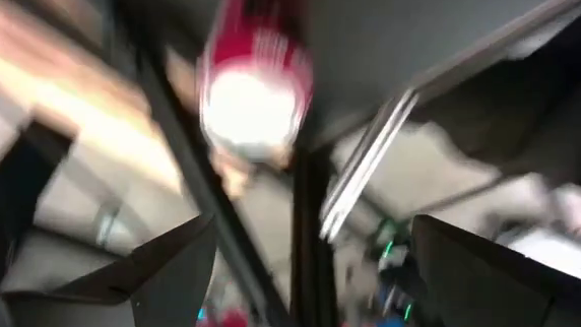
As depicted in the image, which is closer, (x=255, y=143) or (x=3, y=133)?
(x=255, y=143)

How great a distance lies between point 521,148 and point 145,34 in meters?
0.395

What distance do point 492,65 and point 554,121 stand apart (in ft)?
0.341

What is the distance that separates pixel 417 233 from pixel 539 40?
287mm

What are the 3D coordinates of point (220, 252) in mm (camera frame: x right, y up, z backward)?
(-47, -60, -220)

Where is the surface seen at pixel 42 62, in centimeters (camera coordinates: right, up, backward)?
(-21.2, 8.6, -27.4)

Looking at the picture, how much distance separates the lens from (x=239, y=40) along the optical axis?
0.170 metres

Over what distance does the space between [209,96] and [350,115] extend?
20.7 cm

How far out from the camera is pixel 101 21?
0.257m

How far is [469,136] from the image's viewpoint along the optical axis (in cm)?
36.4

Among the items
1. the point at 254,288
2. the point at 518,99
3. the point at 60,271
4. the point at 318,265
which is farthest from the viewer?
the point at 60,271

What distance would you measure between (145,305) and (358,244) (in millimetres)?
480

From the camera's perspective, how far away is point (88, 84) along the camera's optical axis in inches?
11.65

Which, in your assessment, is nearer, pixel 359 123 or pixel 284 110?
pixel 284 110

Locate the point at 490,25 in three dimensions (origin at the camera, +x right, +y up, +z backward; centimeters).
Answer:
(16.9, 11.7, -28.3)

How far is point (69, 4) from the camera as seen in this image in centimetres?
25.0

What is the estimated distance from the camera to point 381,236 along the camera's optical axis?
486 millimetres

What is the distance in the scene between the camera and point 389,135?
308 mm

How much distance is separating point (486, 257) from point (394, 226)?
0.434 m

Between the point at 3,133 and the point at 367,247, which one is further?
the point at 367,247

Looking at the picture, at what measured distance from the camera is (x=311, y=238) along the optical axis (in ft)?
0.941

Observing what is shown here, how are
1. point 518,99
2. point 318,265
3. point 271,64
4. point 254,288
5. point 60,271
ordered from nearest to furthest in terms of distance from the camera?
1. point 271,64
2. point 254,288
3. point 318,265
4. point 518,99
5. point 60,271

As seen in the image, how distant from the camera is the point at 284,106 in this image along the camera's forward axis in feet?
0.596
